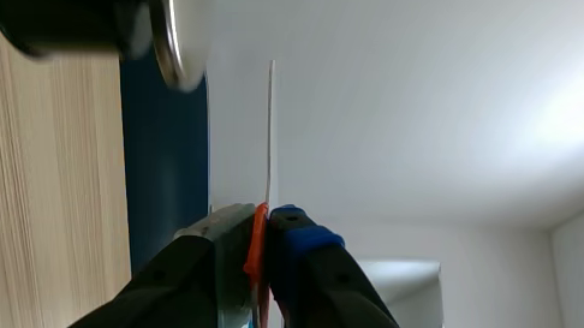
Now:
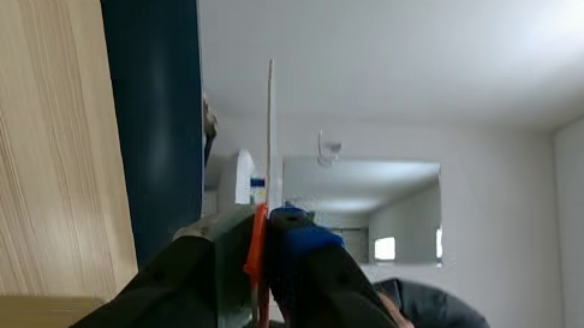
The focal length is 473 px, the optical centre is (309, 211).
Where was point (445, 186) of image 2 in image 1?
[445, 285]
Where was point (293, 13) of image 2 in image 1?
[296, 122]
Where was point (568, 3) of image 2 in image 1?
[551, 113]
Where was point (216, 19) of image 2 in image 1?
[224, 127]
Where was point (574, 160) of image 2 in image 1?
[573, 258]
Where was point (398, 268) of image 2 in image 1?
out of view
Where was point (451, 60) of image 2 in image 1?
[445, 164]
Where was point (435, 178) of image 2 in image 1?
[435, 277]
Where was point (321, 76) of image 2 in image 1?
[322, 178]
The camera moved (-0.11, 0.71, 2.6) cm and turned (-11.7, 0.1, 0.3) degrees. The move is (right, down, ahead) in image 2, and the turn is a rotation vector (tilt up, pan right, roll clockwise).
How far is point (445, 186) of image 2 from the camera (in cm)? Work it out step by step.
In image 1: (445, 285)
Lens distortion: small
With the camera's turn undone = (445, 285) rotated by (11.7, -0.1, -0.3) degrees = (443, 187)
Disparity in x = 443 - 445 = -2 px, too small to triangulate
Depth by eye ~ 266.5 cm
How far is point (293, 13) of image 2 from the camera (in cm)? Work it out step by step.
In image 1: (296, 122)
Lens distortion: small
With the camera's turn undone = (296, 122) rotated by (11.7, -0.1, -0.3) degrees = (294, 17)
Disparity in y = 17 - 13 = 4 px, too small to triangulate
Depth by eye ~ 165.7 cm
